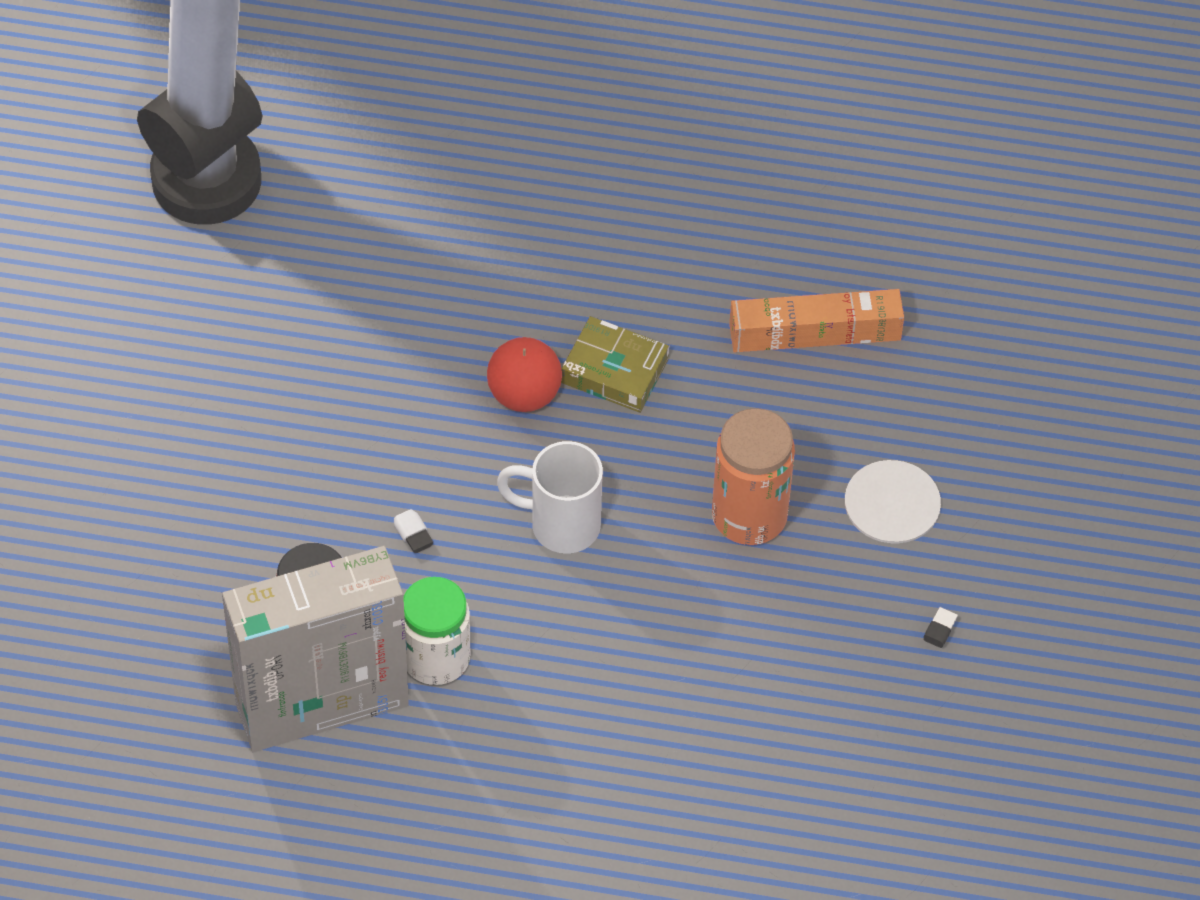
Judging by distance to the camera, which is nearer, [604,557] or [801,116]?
[604,557]

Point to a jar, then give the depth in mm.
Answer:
(753, 476), 3790 mm

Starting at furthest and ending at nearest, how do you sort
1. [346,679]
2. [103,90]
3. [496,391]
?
[103,90], [496,391], [346,679]

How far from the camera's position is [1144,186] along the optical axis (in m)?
4.15

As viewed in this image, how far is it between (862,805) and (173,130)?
0.99 metres

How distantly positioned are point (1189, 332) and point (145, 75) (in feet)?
3.78

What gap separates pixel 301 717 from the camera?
12.255ft

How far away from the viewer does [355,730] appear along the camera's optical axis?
3.77 meters

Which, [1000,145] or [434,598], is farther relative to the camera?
[1000,145]

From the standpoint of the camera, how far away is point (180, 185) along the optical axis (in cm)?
408.4

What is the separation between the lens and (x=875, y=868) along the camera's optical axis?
370.4 centimetres

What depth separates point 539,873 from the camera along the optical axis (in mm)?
3695

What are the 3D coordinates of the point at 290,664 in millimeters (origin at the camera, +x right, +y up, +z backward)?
(-290, -201, -3645)

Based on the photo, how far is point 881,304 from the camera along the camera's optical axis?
400.7 cm

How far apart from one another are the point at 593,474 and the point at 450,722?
0.29 meters

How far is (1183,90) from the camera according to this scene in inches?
166.17

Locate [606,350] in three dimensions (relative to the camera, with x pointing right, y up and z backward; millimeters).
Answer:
(7, 102, -3988)

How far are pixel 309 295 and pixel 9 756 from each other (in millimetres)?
608
